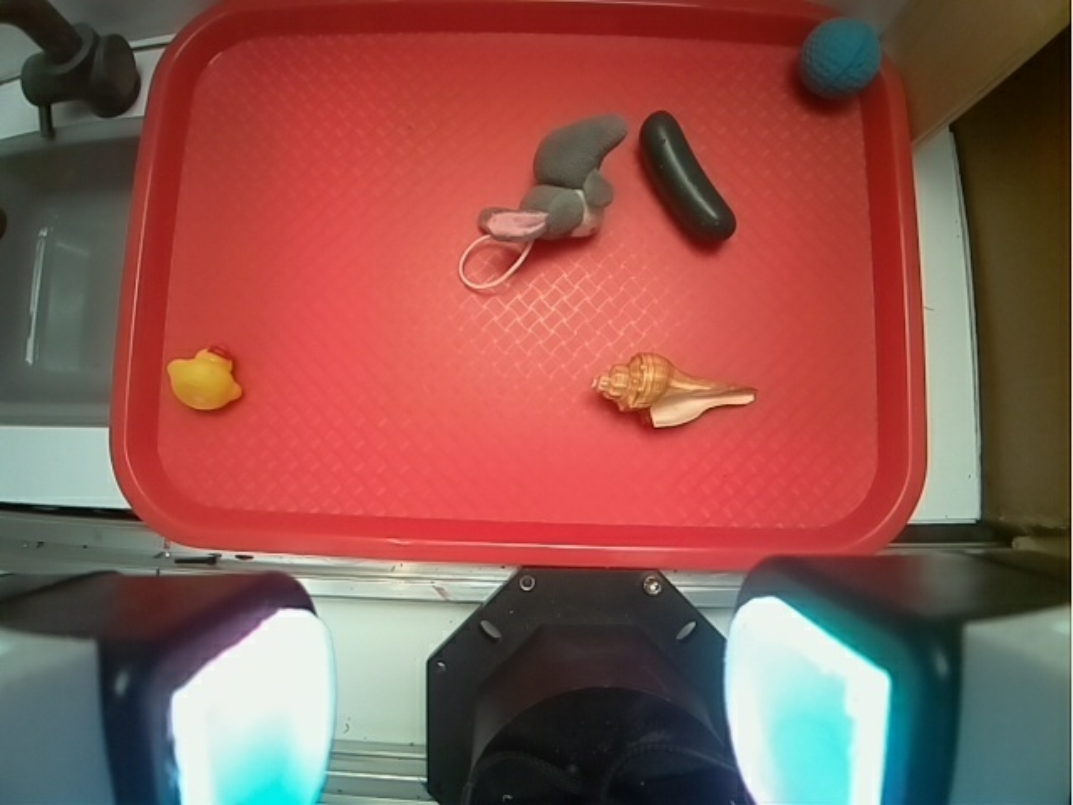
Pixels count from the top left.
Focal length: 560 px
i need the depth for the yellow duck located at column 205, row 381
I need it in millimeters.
285 mm.
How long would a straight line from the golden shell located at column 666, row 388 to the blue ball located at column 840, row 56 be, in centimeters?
20.5 cm.
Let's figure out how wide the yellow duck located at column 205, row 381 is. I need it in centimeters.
3.4 cm.
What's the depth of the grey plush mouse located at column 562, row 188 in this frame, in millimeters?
277 mm.
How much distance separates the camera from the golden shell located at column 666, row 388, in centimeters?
28.0 cm.
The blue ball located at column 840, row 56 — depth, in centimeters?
27.7 cm.
